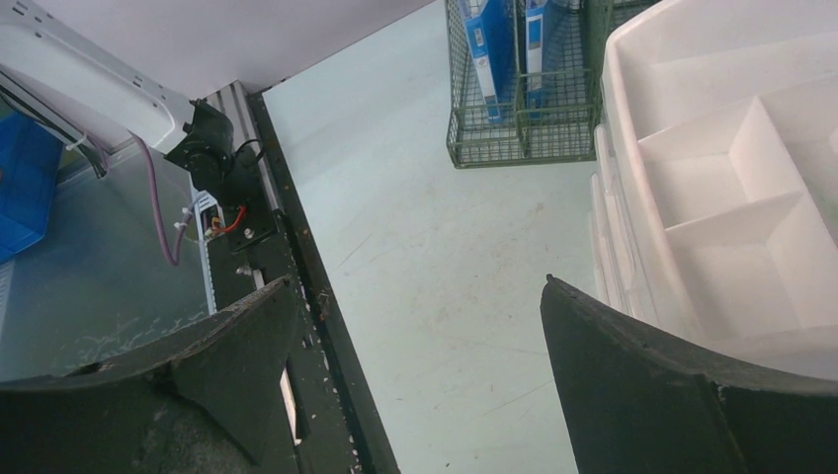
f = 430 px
Operator: I need the distance from the fingertips to the folder @ (496, 49). Give it in centimetres. A rough figure will do. Spell it out.
Robot: Forty-three centimetres.
